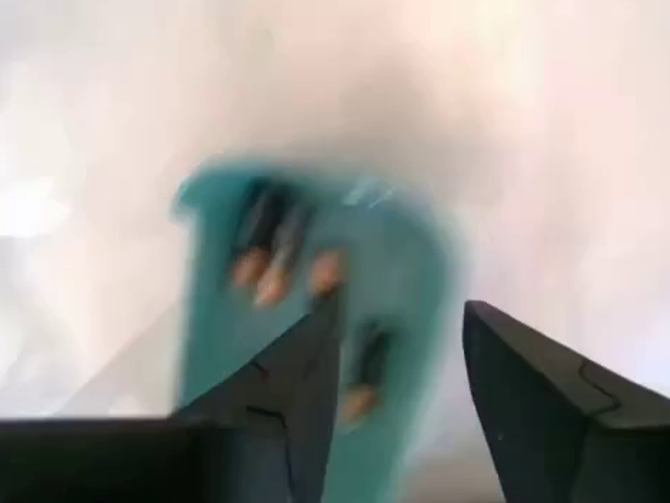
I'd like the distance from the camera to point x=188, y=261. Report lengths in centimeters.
That's 23.5 cm.

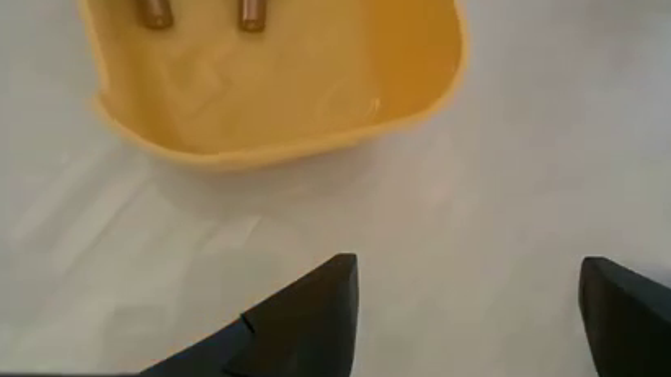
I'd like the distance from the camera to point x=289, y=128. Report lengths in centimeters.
That's 19.8 cm.

